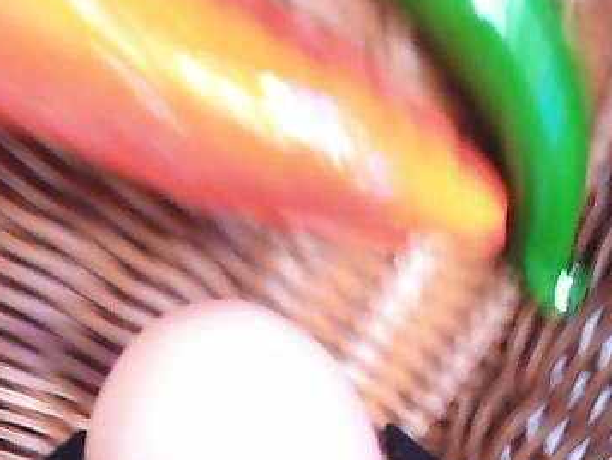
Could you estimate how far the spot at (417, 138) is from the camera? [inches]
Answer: around 5.3 inches
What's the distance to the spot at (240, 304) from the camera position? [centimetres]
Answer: around 9.8 centimetres
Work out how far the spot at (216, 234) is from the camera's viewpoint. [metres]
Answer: around 0.156 metres
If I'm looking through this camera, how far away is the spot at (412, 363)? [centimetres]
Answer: around 17.1 centimetres
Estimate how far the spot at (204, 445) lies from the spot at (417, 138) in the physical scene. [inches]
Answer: around 2.9 inches
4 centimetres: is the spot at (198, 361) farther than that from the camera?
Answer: yes
